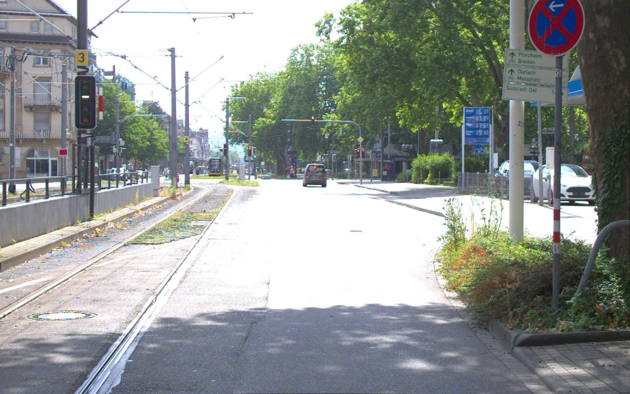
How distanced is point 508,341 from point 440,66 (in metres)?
63.0

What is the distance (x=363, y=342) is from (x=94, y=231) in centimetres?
1450

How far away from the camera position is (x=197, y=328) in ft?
34.6

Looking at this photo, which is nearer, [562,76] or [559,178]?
[562,76]

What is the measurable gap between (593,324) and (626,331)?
30 centimetres

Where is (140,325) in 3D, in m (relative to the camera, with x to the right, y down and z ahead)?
(-1.63, 1.25, 10.69)

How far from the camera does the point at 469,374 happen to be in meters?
8.54

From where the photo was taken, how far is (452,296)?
44.3 ft

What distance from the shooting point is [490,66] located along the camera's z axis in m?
69.2

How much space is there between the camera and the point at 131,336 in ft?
33.2

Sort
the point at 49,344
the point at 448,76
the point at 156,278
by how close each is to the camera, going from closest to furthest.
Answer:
the point at 49,344, the point at 156,278, the point at 448,76

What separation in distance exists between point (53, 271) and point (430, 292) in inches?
221

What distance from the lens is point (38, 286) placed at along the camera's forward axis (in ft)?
46.5

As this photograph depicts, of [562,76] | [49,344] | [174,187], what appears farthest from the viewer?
[174,187]

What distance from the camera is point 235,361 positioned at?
29.1 feet

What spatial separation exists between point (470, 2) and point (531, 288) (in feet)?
194

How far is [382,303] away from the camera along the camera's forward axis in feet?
41.7

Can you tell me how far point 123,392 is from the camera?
24.9 ft

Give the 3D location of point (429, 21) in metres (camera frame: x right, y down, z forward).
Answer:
(8.16, -11.90, 78.58)

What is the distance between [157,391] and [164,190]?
40471 millimetres

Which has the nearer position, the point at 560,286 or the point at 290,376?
the point at 290,376

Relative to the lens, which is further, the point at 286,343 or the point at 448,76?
the point at 448,76

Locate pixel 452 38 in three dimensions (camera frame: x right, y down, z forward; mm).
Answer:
(8583, -9449, 69151)
